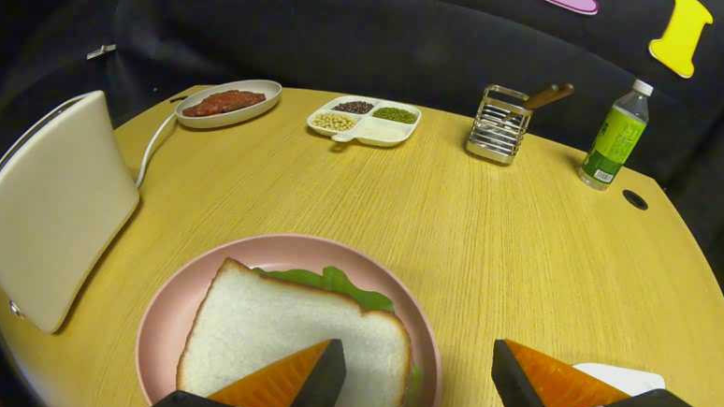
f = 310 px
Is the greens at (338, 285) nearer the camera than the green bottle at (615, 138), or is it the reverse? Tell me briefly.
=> That would be the greens.
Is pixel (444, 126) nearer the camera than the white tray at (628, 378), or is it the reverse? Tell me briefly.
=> That would be the white tray at (628, 378).
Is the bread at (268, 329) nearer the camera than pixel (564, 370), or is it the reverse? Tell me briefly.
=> That would be pixel (564, 370).
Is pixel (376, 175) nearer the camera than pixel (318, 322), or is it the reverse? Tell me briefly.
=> That would be pixel (318, 322).
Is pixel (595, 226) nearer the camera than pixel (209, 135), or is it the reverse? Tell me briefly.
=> That would be pixel (595, 226).
